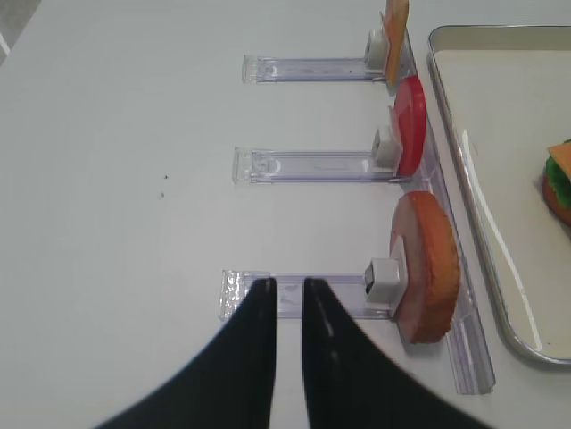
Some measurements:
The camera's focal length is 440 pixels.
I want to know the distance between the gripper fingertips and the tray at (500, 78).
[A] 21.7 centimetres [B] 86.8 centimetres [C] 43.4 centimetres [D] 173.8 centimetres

C

